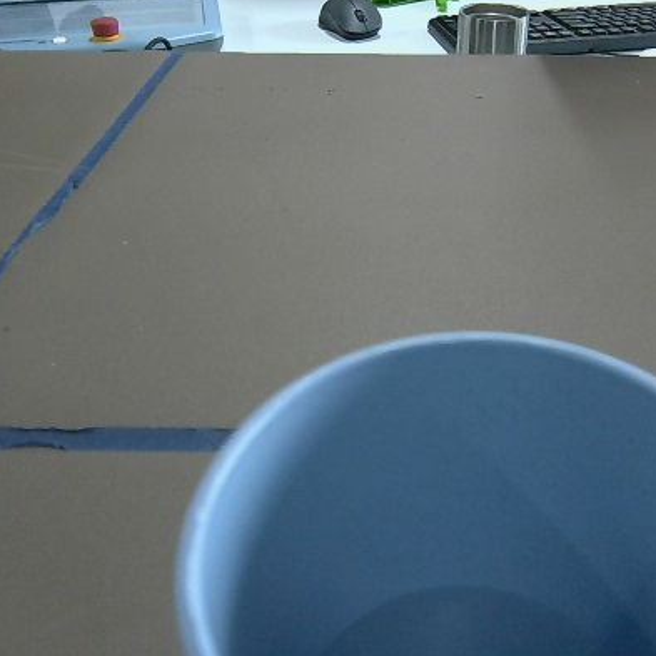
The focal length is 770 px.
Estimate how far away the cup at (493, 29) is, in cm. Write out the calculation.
True span ≈ 5.5 cm
Edges: (458, 29), (526, 29)
Span in the image = 526 − 458 = 68 px
Depth = focal length × true span / span in the image = 770 × 5.5 / 68 = 62.3 cm
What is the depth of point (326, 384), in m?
0.163
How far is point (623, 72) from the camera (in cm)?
56.3
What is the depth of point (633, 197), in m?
0.400
